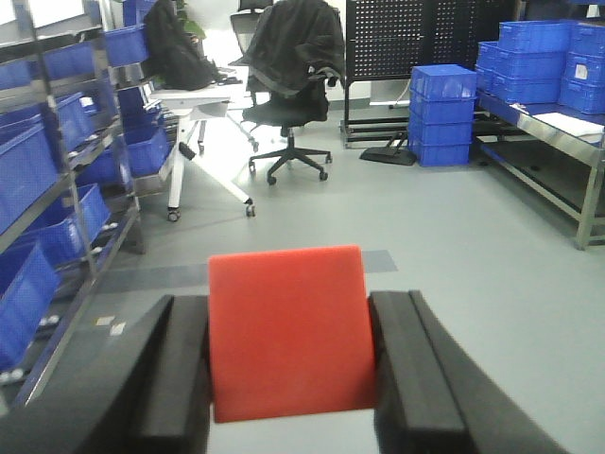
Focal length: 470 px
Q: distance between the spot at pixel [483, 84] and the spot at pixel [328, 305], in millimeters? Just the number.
3604
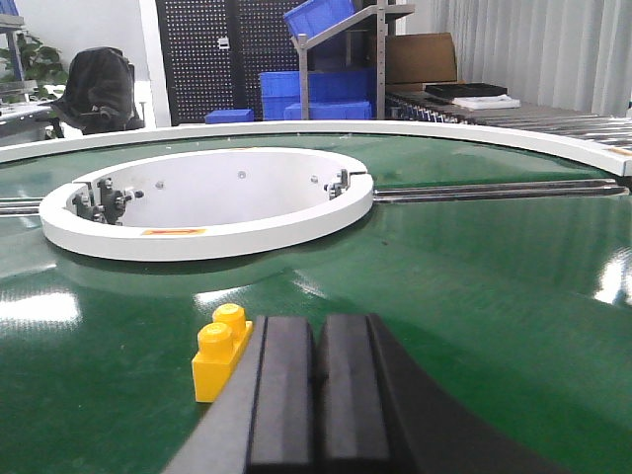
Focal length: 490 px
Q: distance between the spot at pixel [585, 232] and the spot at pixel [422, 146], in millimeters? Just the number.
726
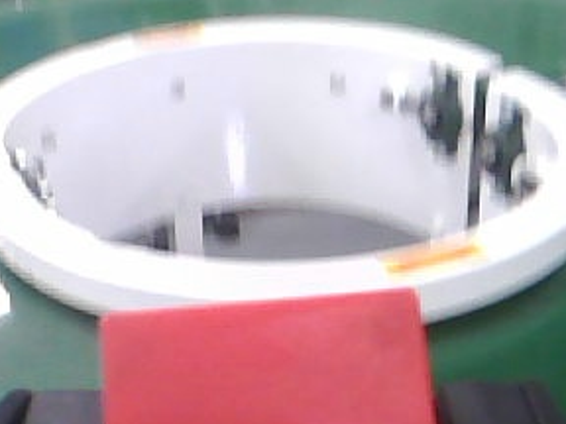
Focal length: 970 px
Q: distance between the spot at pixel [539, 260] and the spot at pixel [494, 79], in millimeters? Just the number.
354
